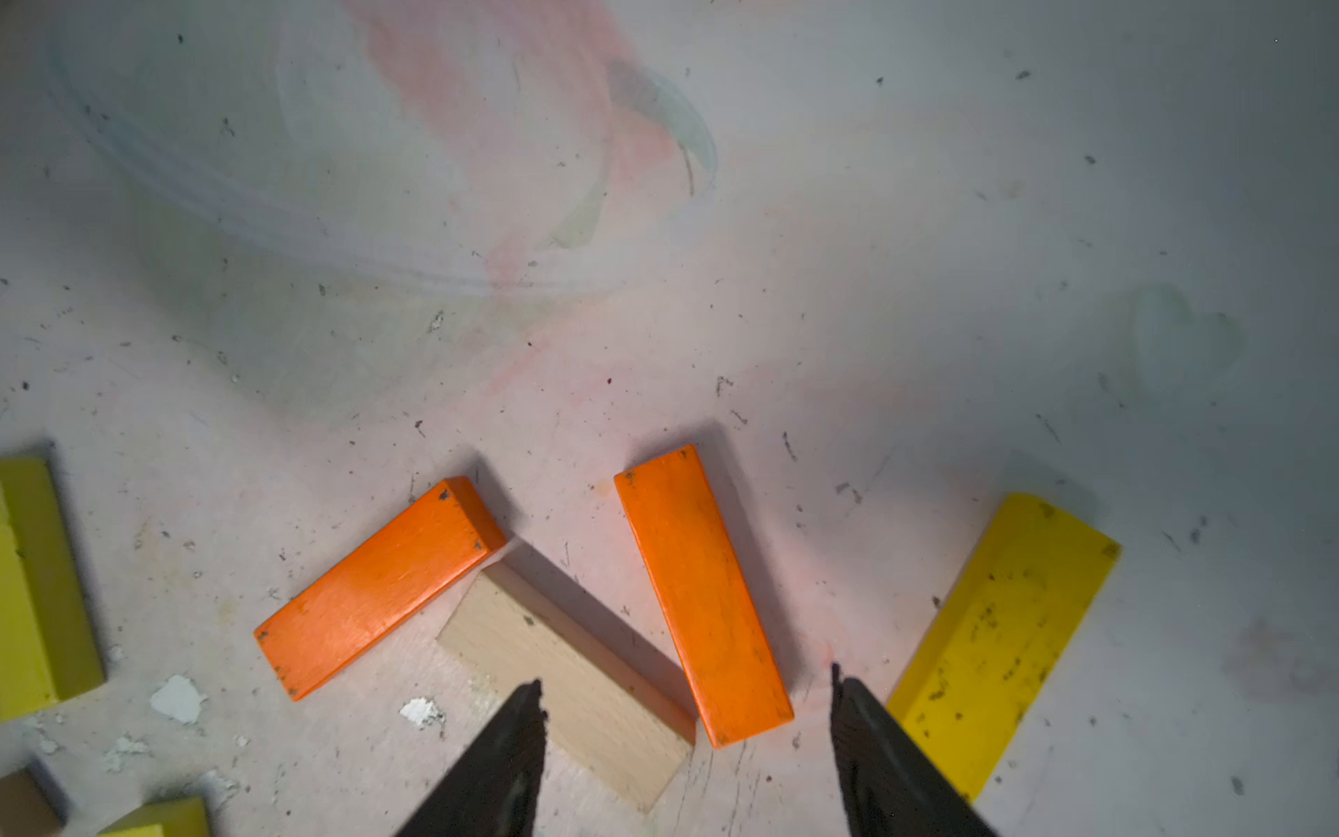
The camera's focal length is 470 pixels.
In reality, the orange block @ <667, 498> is 2.8 centimeters wide.
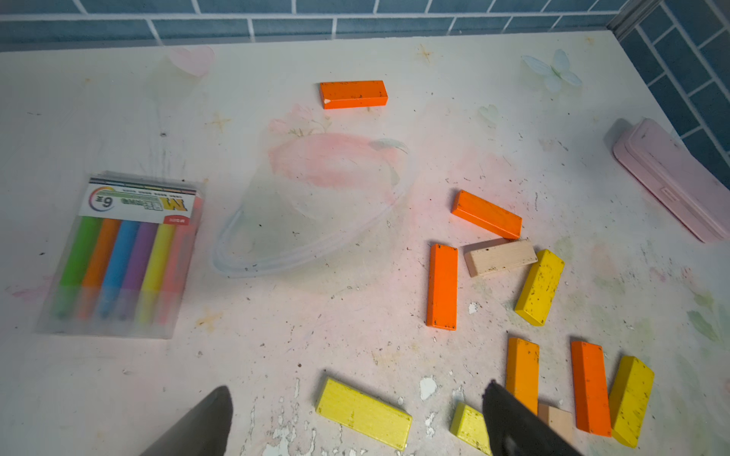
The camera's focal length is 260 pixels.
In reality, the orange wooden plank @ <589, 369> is 3.6 centimeters wide.
